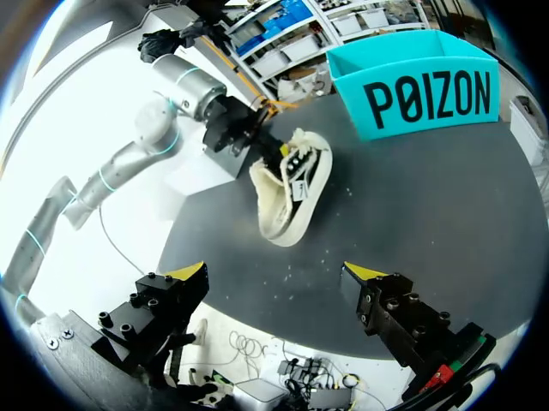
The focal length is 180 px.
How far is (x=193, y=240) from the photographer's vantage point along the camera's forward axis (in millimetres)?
548

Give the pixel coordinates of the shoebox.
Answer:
(420, 86)

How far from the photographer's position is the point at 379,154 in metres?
0.303

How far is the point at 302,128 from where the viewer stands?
1.662 ft

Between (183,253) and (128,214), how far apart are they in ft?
3.607

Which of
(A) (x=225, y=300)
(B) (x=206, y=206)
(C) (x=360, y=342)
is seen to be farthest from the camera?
(B) (x=206, y=206)

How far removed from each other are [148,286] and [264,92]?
265.8 centimetres

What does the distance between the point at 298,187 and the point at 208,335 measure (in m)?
1.576

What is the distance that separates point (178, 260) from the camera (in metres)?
0.545

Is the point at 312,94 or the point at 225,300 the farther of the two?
the point at 312,94

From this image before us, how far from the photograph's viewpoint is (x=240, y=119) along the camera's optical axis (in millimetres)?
278

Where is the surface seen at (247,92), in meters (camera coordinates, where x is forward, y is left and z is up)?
(2.060, 0.373, 1.461)

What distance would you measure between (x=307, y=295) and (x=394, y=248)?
148 mm

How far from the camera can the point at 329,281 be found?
246 millimetres

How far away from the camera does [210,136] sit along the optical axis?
0.260 m

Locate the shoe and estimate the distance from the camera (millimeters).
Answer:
(287,193), 301 millimeters

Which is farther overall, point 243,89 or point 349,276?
point 243,89

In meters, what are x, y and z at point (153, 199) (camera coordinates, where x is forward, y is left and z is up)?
(1.344, 1.083, 0.031)

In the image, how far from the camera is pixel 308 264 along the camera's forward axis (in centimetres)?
28.3
